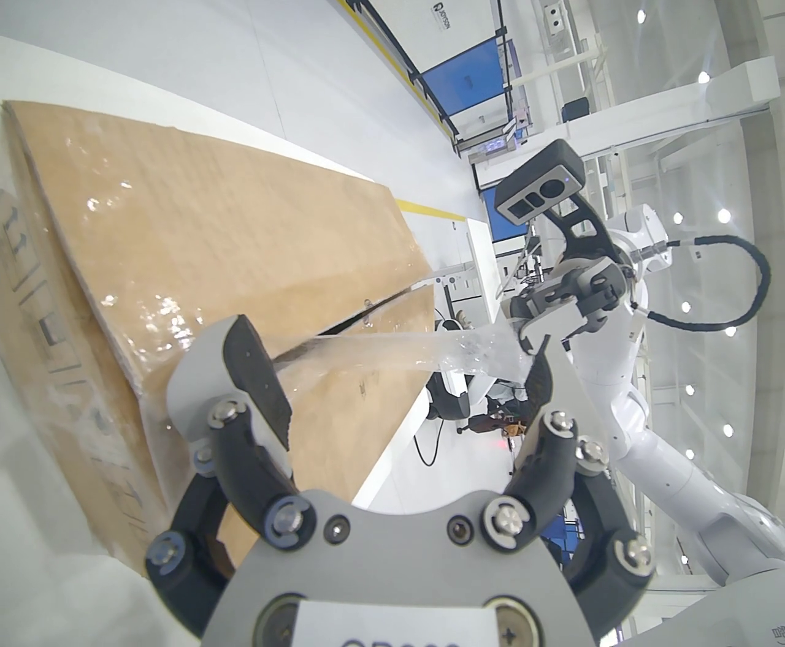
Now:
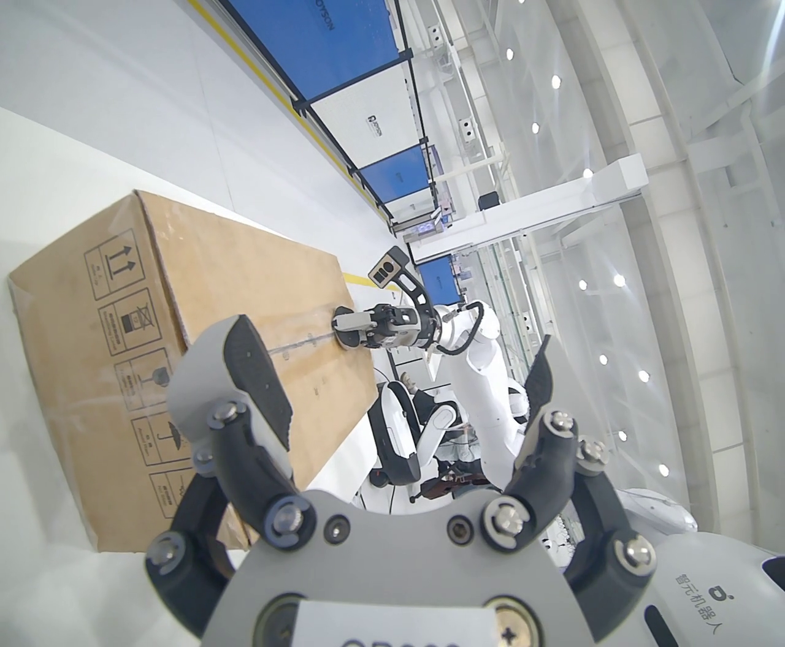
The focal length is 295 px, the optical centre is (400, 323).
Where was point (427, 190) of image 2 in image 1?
[500, 97]
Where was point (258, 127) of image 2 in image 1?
[305, 27]
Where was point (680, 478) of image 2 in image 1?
[745, 442]
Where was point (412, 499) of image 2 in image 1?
[459, 430]
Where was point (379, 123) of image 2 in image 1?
[447, 12]
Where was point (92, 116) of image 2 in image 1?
[125, 32]
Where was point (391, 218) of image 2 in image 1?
[456, 134]
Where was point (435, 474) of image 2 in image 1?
[484, 411]
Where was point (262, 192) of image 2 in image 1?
[312, 108]
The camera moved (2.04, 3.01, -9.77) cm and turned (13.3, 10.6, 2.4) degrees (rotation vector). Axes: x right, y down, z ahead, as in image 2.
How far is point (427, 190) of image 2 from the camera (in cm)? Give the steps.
In image 1: (500, 97)
Lens distortion: too large to triangulate
Estimated depth: about 498.7 cm
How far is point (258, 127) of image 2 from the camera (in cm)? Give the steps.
In image 1: (305, 27)
Lens distortion: too large to triangulate
Estimated depth: about 190.6 cm
